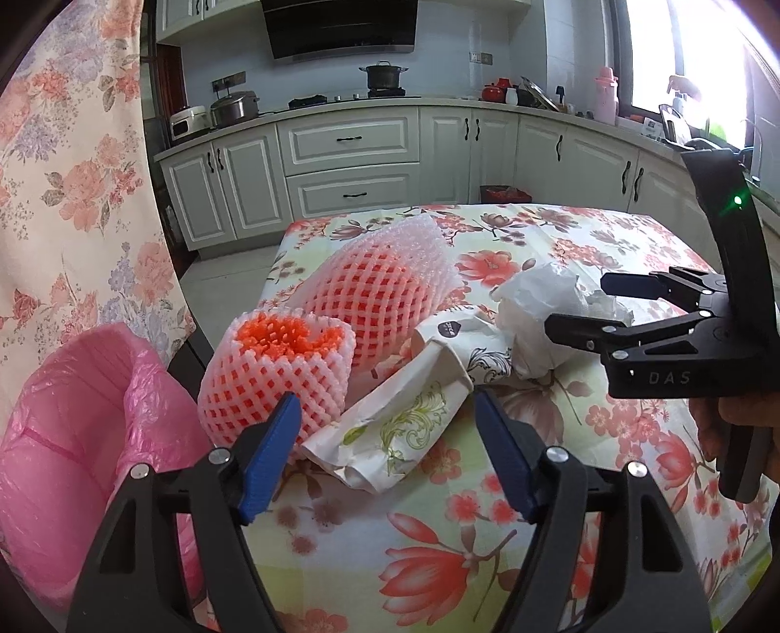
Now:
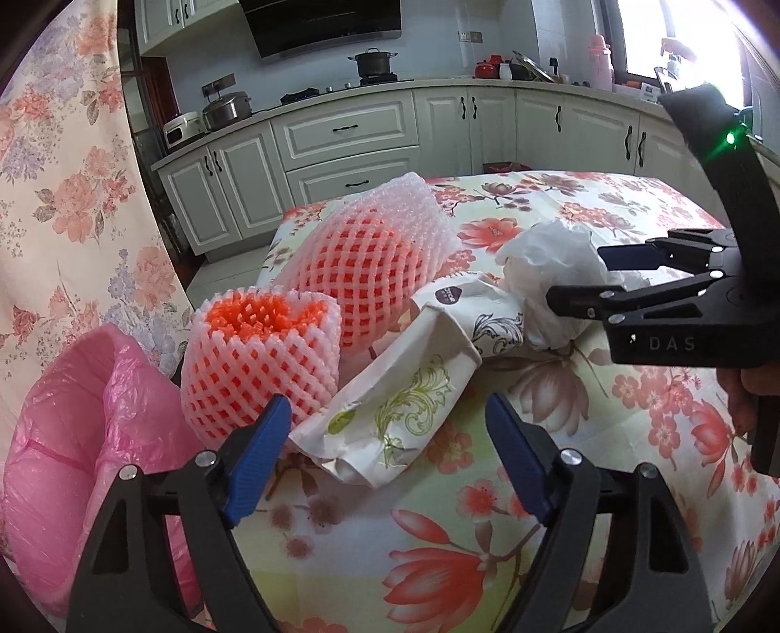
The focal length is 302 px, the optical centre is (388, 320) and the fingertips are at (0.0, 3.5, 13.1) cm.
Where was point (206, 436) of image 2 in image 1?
[223, 441]
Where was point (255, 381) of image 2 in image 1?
[277, 395]
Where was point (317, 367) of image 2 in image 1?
[332, 386]
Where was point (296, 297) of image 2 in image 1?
[314, 320]
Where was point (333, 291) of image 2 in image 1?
[347, 317]
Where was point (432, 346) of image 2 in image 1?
[433, 375]
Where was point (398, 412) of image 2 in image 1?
[401, 428]
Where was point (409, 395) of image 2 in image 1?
[411, 414]
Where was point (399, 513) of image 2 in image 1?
[394, 516]
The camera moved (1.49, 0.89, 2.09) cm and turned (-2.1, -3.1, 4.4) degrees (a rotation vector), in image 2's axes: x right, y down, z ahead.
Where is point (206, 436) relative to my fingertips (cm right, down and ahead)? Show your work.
Same point in image 1: (223, 441)
Lens distortion: too large to triangulate
Depth by eye ~ 12.8 cm
Right of the camera ~ -9.4 cm
Down from the camera ~ 6.0 cm
From the fingertips = (right, down, depth) - fingertips = (-9.4, 6.0, 12.8) - (0.0, 3.5, 13.1) = (-9.4, 2.5, -0.3) cm
Between the fingers? no
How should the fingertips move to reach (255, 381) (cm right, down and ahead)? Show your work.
Same point in image 1: (277, 395)
Lens distortion: small
Without the rotation = (277, 395) rotated by (2.1, 3.1, -4.4) degrees = (302, 390)
Parallax in x = 302 - 255 = 47 px
Pixels from centre = 302 - 388 = -86 px
Depth = (focal length * move right - pixels from centre * move ahead) / parallax = (302 * 1.49 - (-86) * 2.09) / 47 = (449.98 - (-179.74)) / 47 = 629.72 / 47 = 13.4 cm
Right of the camera ~ -6.4 cm
Down from the camera ~ 3.0 cm
From the fingertips = (right, down, depth) - fingertips = (-6.4, 3.0, 13.4) - (0.0, 3.5, 13.1) = (-6.4, -0.5, 0.3) cm
Between the fingers? no
